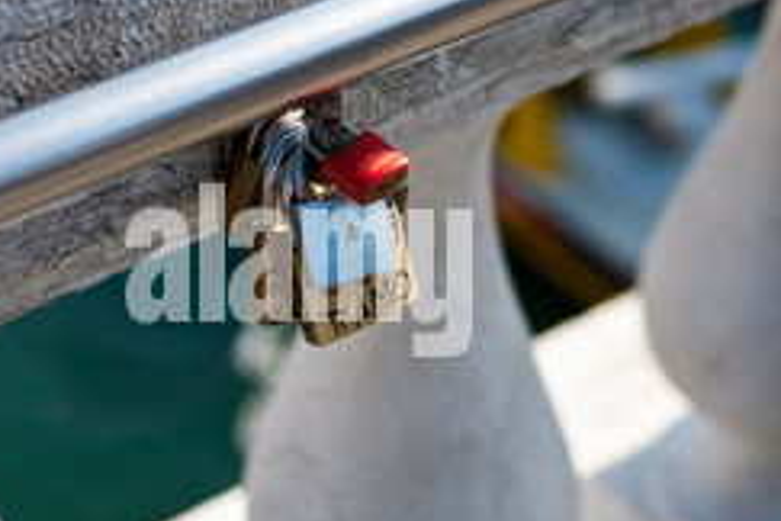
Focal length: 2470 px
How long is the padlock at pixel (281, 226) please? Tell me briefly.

7.4 cm or so.

